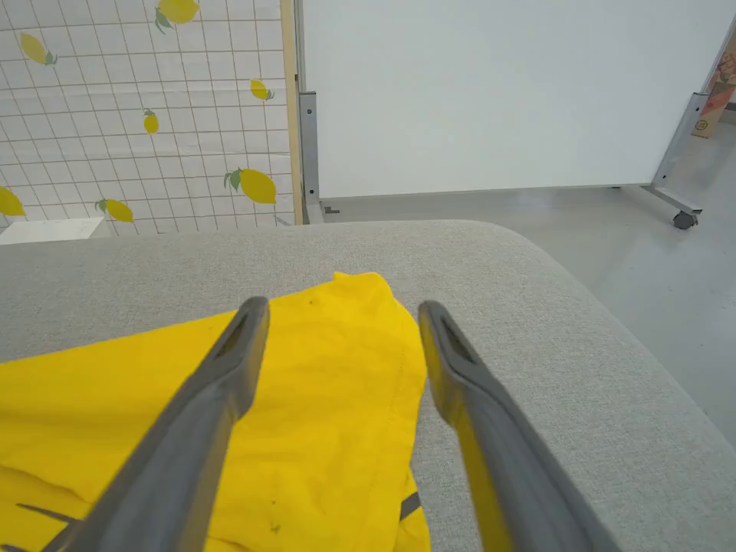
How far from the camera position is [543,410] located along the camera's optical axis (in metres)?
0.274

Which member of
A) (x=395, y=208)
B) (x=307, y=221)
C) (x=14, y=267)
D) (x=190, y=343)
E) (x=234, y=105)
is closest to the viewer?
(x=190, y=343)

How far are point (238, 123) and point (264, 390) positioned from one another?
68.8 centimetres

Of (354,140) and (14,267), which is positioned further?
(354,140)

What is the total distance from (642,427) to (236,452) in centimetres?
27.6

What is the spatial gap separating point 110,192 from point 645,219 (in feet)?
4.992

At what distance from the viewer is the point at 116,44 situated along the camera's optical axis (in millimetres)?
641

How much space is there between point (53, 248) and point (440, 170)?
982 mm

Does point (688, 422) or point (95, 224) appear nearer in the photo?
point (688, 422)

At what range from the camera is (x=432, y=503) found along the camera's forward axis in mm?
201

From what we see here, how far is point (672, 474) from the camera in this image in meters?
0.251

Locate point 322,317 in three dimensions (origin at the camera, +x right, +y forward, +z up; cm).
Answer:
(-3.5, 29.3, -3.2)

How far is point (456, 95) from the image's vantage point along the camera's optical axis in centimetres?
100.4

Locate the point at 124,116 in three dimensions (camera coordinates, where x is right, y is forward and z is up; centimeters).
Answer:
(-49.4, 71.3, 32.7)

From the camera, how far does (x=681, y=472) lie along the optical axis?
0.829 ft

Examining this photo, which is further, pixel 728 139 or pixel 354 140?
pixel 728 139

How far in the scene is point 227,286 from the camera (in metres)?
0.329

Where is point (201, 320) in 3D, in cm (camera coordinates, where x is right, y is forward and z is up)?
(-12.8, 28.0, -3.5)

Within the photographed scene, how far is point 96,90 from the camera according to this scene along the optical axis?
0.675m

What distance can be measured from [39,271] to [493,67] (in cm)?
105.0

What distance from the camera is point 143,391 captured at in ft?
0.752

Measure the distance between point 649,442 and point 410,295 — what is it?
196 millimetres

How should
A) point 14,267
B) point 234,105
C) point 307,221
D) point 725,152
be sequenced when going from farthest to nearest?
point 725,152
point 307,221
point 234,105
point 14,267
